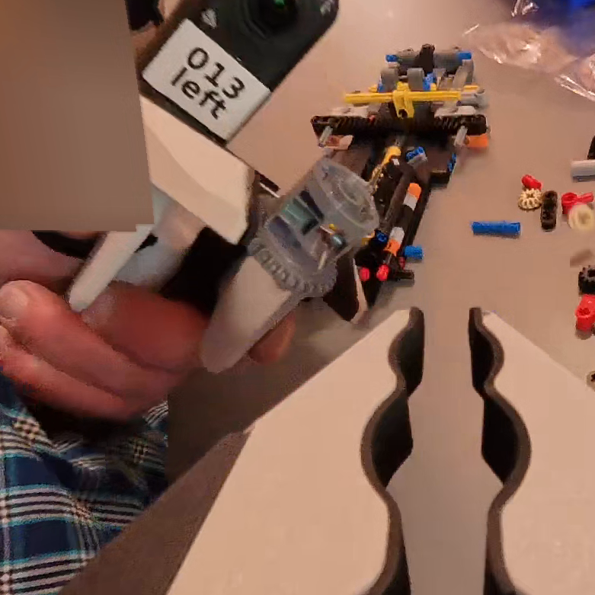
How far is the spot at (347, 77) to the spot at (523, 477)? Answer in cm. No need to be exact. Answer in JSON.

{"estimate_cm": 41}

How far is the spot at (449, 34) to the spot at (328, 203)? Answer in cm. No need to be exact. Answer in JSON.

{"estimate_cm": 35}

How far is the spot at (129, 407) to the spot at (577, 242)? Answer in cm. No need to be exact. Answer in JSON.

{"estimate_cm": 20}

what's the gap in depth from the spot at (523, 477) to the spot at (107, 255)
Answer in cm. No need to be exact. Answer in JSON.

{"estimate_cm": 10}

